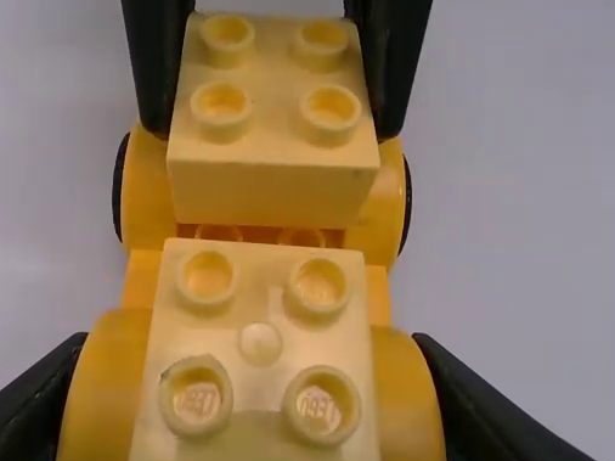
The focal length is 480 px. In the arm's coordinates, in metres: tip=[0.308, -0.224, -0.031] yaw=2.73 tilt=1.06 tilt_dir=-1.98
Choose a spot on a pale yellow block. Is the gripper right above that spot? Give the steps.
Pale yellow block: at (259, 347)
Where the gripper would land: (245, 361)
Gap right in the picture ≈ 0.002 m
Gap up in the picture ≈ -0.007 m, ignoring height (the point only appears above the landing spot because of the viewpoint)
Picture right, in the arm's axes = (cos(yaw), sin(yaw)) = (cos(2.73), sin(2.73)) = (-0.916, 0.400)
Picture up, in the arm's axes = (-sin(yaw), cos(yaw)) = (-0.400, -0.916)
Move = gap right · picture right + gap up · picture up = 0.002 · (-0.916, 0.400) + (-0.007) · (-0.400, -0.916) = (0.001, 0.007) m
New position = tip + move = (0.308, -0.224) + (0.001, 0.007) = (0.309, -0.217) m
Length of the move = √(0.001² + 0.007²) = 0.007 m
Lined up (within 0.02 m)? 0.007 < 0.02, so yes
